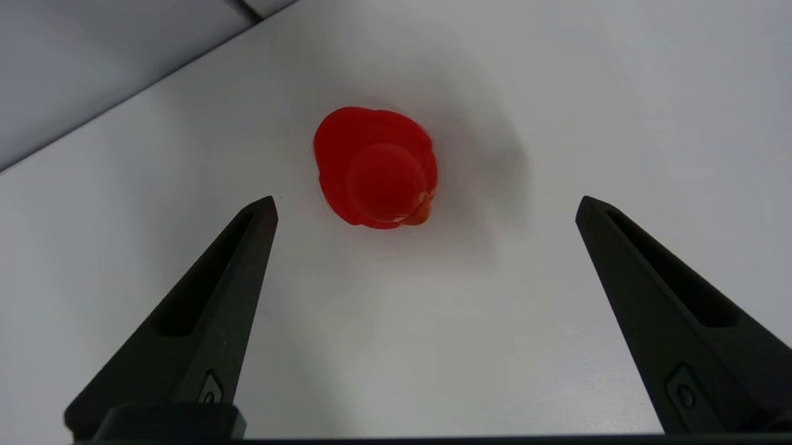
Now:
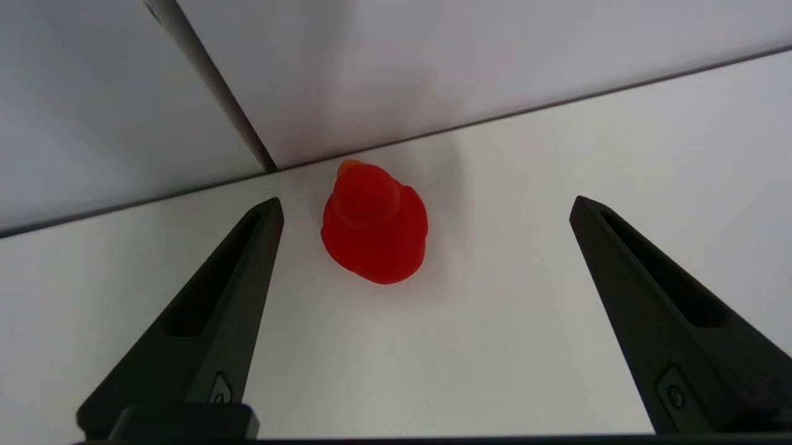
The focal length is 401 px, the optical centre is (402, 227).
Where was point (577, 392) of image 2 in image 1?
[642, 204]
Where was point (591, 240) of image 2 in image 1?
on the gripper
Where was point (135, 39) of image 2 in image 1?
out of view
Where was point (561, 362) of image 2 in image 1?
[620, 174]
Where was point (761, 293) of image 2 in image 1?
out of view
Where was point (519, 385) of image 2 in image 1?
[570, 206]
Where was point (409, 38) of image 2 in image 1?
out of view
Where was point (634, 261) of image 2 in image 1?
on the gripper
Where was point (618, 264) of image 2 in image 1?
on the gripper
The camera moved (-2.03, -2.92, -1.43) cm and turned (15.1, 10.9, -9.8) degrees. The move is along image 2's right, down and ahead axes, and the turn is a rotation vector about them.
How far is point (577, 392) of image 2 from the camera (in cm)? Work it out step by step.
Match in image 1: (642, 204)
Lens distortion: small
Without the rotation = (642, 204) rotated by (-15.1, -10.9, 9.8) degrees = (545, 341)
Shift in y = 341 - 392 = -51 px
Pixels from centre = 341 - 227 = 114 px
Depth = (focal length * move down - pixels from centre * move ahead) / shift = (401 * (-2.92) - 114 * (-1.43)) / (-51) = (-1170.92 - (-163.02)) / (-51) = -1007.9 / (-51) = 19.8 cm
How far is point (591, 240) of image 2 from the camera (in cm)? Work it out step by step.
Match in image 1: it moves with the camera, so can't triangulate
Depth by eye: about 11.2 cm
